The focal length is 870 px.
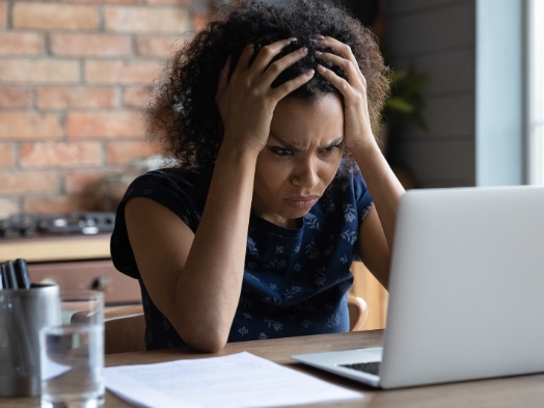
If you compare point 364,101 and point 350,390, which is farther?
point 364,101

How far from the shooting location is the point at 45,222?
8.30 feet

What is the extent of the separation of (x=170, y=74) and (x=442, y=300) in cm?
90

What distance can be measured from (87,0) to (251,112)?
173cm

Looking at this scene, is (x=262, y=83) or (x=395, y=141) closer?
(x=262, y=83)

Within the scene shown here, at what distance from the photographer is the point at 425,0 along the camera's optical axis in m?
2.95

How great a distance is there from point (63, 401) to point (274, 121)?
0.63m

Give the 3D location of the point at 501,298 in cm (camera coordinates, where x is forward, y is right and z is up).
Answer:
(93, 25, -10)

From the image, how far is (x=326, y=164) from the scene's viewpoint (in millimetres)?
1381

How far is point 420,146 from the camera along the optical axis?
9.88 ft

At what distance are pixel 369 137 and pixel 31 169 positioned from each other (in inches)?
65.7

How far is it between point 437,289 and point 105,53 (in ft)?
7.26

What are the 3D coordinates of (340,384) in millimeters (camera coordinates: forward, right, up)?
(940, 73, -195)

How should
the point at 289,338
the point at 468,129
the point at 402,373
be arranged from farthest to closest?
the point at 468,129 → the point at 289,338 → the point at 402,373

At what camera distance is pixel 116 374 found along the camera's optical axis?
0.99 meters

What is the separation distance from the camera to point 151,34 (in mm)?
2971

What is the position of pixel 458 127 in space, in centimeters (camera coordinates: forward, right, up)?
(282, 61, 25)

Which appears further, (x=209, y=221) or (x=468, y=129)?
(x=468, y=129)

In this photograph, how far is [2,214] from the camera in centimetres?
280

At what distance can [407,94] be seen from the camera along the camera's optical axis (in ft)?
9.75

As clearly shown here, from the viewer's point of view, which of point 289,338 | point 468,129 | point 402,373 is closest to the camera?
point 402,373

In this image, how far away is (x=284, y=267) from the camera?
1494 millimetres

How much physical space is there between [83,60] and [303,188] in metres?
1.72
